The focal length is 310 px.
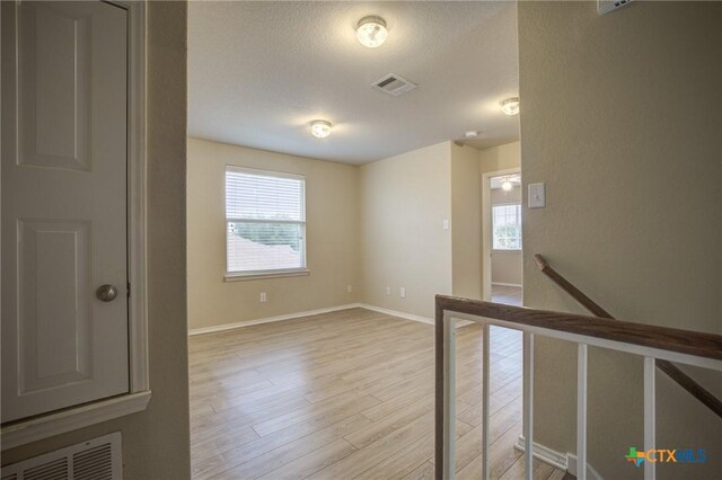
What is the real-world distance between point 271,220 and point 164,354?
133 inches

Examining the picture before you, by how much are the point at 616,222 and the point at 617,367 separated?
2.14ft

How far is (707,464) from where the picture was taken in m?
1.21

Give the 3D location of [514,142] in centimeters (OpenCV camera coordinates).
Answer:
(198, -126, 404)

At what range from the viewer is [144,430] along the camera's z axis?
3.44 ft

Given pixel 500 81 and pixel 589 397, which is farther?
pixel 500 81

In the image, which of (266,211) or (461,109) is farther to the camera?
(266,211)

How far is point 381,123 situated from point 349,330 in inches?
96.9

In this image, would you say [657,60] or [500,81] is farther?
[500,81]

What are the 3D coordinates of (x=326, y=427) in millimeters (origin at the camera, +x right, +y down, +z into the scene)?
(-205, 1119, 1866)

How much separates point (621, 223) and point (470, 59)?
147 cm

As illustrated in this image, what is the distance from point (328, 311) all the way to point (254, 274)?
1.33 metres

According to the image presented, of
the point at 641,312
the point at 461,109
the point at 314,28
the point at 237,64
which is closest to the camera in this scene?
the point at 641,312

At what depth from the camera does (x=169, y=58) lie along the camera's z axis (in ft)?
3.63

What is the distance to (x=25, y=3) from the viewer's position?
871 mm

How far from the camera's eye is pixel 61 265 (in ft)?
2.99

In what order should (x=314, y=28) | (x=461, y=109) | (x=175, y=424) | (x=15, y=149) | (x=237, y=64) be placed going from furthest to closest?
(x=461, y=109) > (x=237, y=64) > (x=314, y=28) > (x=175, y=424) > (x=15, y=149)

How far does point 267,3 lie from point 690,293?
7.74 feet

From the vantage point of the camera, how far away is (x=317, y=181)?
484 centimetres

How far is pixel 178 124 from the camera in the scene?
1.12 metres

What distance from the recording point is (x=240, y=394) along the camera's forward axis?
89.6 inches

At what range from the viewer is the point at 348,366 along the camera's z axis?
2.77 meters

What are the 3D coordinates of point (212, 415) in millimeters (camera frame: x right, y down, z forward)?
(-954, 1128, 2014)
